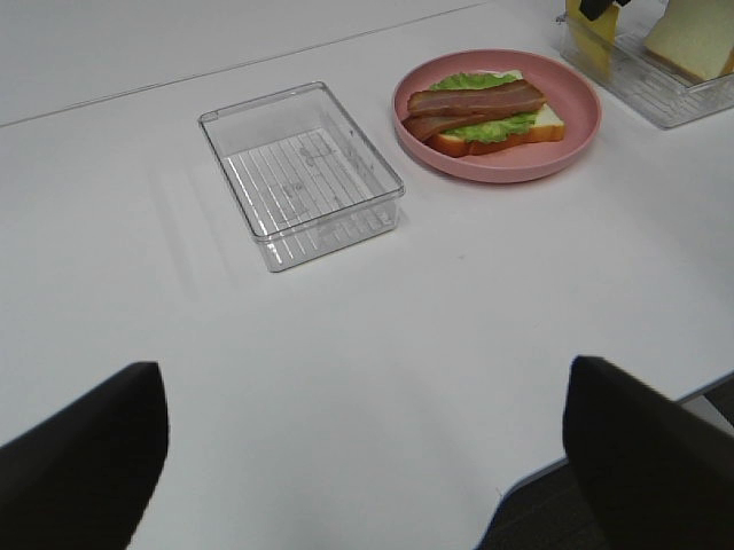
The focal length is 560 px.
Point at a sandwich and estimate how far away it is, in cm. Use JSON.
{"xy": [473, 114], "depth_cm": 56.1}
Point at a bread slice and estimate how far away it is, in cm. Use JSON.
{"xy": [692, 37], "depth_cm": 62.7}
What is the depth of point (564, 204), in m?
0.52
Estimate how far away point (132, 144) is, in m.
0.61
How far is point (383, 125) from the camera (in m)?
0.61
